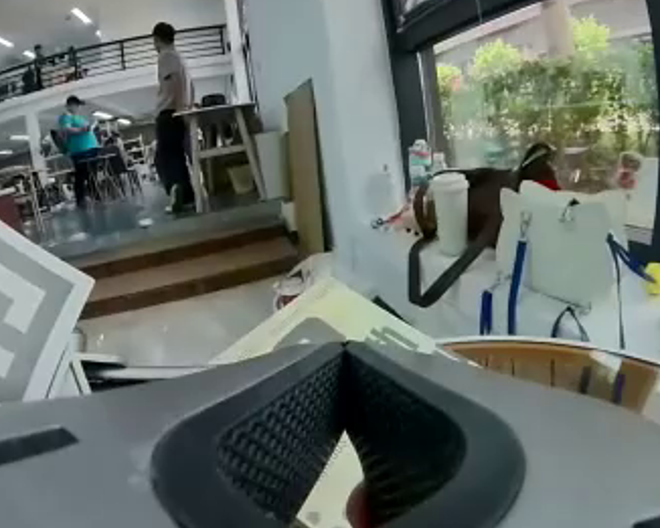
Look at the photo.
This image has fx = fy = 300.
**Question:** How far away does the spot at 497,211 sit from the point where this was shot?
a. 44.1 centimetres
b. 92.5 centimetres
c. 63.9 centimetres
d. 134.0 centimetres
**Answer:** c

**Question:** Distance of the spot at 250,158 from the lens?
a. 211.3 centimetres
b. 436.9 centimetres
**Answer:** a

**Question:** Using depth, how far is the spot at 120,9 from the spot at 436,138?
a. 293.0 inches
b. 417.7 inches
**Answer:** a

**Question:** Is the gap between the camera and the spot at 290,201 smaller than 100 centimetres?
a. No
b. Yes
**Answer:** a

